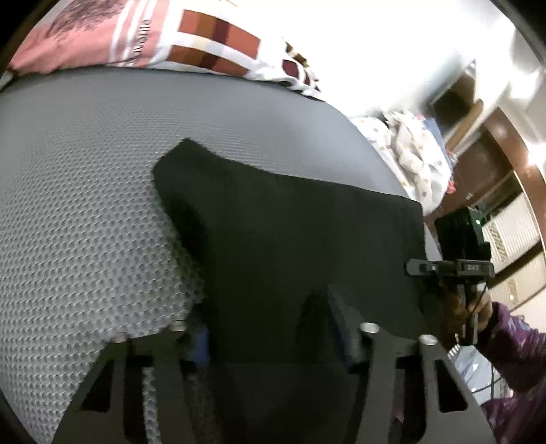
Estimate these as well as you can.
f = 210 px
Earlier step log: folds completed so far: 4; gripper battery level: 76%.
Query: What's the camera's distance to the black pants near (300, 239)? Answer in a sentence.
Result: The camera's distance to the black pants near (300, 239) comes out to 15.6 centimetres.
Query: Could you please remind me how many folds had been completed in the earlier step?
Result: 4 folds
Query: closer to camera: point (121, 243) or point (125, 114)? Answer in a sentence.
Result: Looking at point (121, 243) and point (125, 114), what sits nearer the lens is point (121, 243).
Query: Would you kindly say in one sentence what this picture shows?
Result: It shows a dark cloth on a grey textured surface being handled with black grippers.
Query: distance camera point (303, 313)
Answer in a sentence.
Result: Seen from the camera, point (303, 313) lies at a depth of 13.0 centimetres.
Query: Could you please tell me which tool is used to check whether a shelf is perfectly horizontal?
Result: A spirit level
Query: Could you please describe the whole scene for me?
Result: A dark piece of fabric lies on a grey textured surface, with black gripper fingers in the foreground. At the right, a hand holds another black gripping device at the edge of the dark fabric. Behind them are a patterned striped cloth at the top and some light-coloured fabric further back.
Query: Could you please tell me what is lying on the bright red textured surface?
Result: The textured surface is actually grey, and a dark cloth is lying on it.
